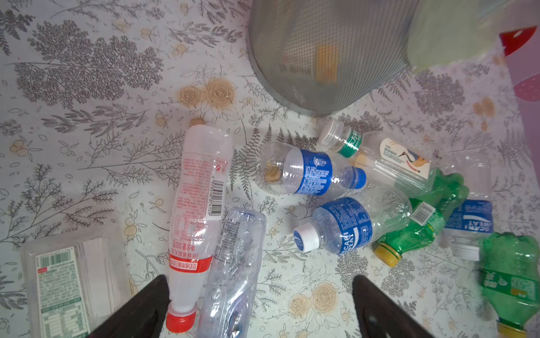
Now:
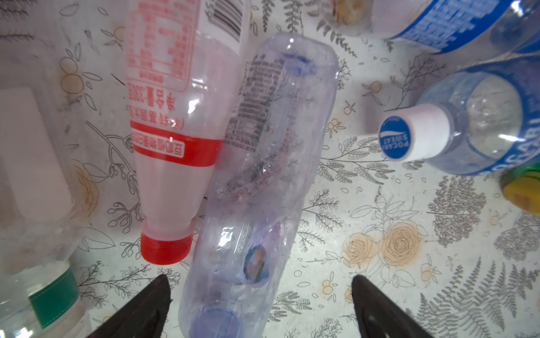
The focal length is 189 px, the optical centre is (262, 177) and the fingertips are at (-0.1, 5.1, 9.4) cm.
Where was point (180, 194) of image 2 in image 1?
[192, 288]
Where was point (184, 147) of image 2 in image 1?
[197, 265]
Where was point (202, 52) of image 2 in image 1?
[206, 226]
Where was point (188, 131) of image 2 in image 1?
[199, 257]
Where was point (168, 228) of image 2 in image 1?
[184, 309]
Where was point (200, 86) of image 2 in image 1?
[205, 238]
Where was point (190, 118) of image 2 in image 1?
[200, 252]
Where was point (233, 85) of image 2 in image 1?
[218, 230]
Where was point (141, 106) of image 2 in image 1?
[179, 250]
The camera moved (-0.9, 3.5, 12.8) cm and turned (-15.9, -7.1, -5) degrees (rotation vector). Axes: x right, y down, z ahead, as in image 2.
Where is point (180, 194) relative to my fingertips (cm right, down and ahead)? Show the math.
Same point in image 1: (192, 288)
Lens distortion: small
Without the rotation = (192, 288) rotated by (15.9, 7.1, 5) degrees = (218, 219)
Parallax in x = 218 - 180 = 38 px
Pixels from centre = 218 - 262 = -44 px
Depth = (focal length * move right - pixels from centre * move ahead) / parallax = (189 * (-0.9) - (-44) * 12.8) / 38 = (-170.1 - (-563.2)) / 38 = 393.1 / 38 = 10.3 cm
Right of the camera = (x - centre x) * depth / focal length = (180 - 262) * 10.3 / 189 = -4.5 cm
Down from the camera = (y - centre y) * depth / focal length = (194 - 177) * 10.3 / 189 = 0.9 cm
From the fingertips = (right, down, depth) - fingertips = (-4.5, 0.9, 10.3) - (-0.1, 5.1, 9.4) = (-4.4, -4.2, 0.9) cm
Is that point where the fingertips would close? no
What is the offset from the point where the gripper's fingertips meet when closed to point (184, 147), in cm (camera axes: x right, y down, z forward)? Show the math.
Same point in image 1: (197, 265)
Lens distortion: small, but non-square pixels can throw off triangulation
Estimated depth: about 9.0 cm
Right of the camera = (x - centre x) * depth / focal length = (184 - 262) * 9.0 / 189 = -3.7 cm
Down from the camera = (y - centre y) * depth / focal length = (147 - 177) * 9.0 / 189 = -1.4 cm
From the fingertips = (right, down, depth) - fingertips = (-3.7, -1.4, 9.0) - (-0.1, 5.1, 9.4) = (-3.6, -6.5, -0.4) cm
Is that point where the fingertips would close? no
